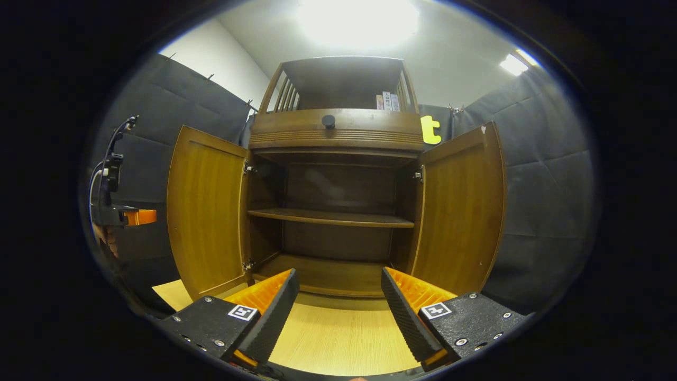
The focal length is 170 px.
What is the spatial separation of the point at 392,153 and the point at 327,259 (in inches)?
26.22

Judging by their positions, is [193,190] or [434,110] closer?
[193,190]

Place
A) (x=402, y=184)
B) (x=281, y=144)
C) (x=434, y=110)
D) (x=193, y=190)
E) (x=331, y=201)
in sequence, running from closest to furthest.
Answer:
1. (x=193, y=190)
2. (x=281, y=144)
3. (x=402, y=184)
4. (x=331, y=201)
5. (x=434, y=110)

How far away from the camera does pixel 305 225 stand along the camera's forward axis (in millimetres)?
874

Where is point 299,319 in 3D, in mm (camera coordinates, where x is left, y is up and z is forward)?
(132, -469, 405)

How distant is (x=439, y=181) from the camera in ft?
1.210

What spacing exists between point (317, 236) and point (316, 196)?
0.791 ft

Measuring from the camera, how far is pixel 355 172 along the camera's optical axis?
0.837m

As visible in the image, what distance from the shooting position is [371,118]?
0.480m

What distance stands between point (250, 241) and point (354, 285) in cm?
42.0

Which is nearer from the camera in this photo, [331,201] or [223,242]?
[223,242]

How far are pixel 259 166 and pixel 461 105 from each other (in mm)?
1752

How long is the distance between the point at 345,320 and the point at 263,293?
1.687 ft

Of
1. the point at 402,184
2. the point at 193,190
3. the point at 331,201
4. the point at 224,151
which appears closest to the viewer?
the point at 193,190

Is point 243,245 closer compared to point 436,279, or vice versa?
point 436,279

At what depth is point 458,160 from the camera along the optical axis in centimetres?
28.9

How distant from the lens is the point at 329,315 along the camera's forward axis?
45.0cm

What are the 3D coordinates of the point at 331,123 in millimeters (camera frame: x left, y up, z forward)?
(24, 230, 448)

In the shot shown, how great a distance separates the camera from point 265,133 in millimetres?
496

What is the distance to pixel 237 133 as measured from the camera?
3.949ft

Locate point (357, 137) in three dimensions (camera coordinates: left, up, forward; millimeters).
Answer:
(-53, 191, 473)

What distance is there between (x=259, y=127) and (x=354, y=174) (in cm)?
50.8

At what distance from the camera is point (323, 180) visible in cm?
85.4
